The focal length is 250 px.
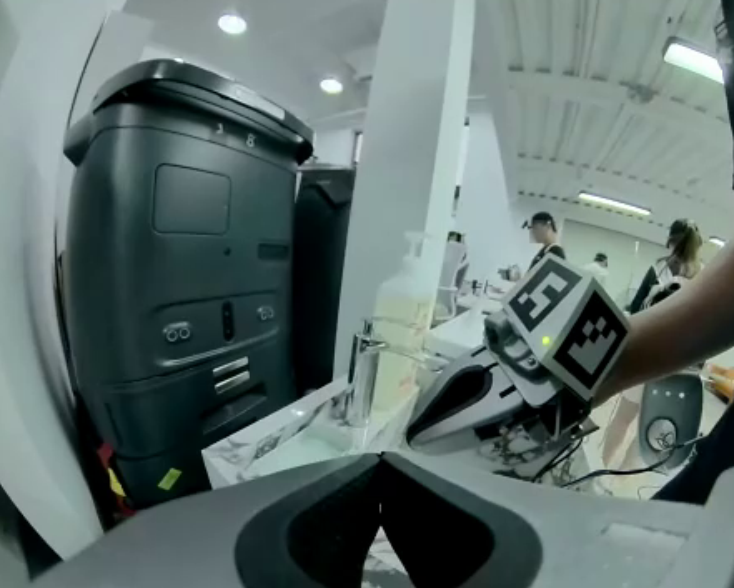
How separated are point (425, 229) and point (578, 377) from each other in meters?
0.536

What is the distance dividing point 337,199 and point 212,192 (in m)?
0.496

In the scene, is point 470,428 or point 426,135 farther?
point 426,135

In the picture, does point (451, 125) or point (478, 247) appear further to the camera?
point (478, 247)

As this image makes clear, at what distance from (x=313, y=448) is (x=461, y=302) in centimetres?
173.5

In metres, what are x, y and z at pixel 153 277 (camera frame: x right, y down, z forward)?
(-0.379, -0.038, 0.382)

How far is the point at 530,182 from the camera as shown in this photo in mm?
3891

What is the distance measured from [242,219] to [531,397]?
590mm

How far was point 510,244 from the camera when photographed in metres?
4.761

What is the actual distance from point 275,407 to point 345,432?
1.427 feet

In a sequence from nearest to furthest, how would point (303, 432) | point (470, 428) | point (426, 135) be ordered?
point (470, 428) → point (303, 432) → point (426, 135)

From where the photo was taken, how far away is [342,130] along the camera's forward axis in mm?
4825

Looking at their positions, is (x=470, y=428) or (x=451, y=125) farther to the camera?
(x=451, y=125)

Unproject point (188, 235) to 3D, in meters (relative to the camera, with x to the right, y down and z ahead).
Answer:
(-0.334, -0.116, 0.425)

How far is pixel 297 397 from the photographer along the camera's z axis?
780mm

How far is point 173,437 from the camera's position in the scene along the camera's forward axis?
41.5cm

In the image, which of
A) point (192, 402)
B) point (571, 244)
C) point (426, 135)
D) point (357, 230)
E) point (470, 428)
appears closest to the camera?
point (470, 428)

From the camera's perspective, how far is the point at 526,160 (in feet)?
10.507

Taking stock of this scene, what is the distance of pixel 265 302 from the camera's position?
618 millimetres

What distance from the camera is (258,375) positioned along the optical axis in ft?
2.036

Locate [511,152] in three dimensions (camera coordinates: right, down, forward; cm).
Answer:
(190.3, -195.6, 291.6)

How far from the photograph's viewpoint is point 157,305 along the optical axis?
15.41 inches

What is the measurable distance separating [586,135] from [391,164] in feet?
10.448
